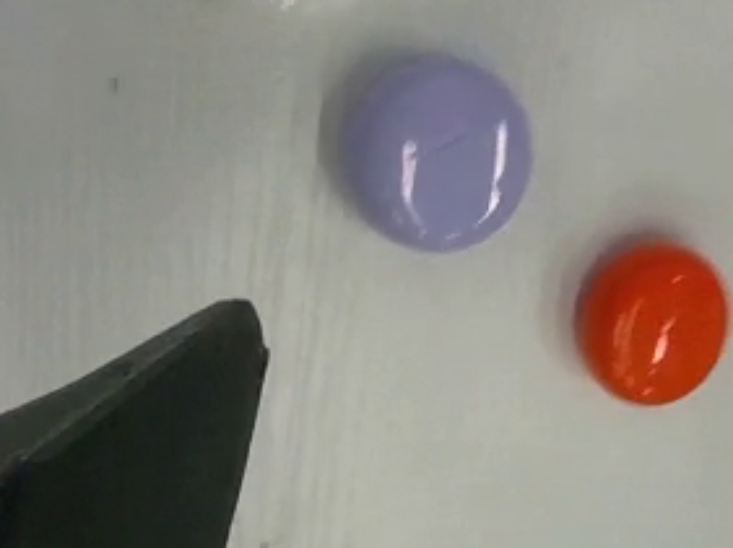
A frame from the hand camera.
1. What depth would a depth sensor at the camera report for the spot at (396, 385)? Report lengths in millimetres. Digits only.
280
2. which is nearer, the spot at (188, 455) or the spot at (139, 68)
spot at (188, 455)
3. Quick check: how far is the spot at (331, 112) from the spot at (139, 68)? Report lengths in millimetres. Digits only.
46
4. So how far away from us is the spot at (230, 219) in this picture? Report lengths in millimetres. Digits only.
254
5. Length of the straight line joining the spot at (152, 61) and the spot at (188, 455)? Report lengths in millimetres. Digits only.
133
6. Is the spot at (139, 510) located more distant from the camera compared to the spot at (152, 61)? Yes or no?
No.
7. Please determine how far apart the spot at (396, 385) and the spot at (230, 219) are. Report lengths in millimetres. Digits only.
65
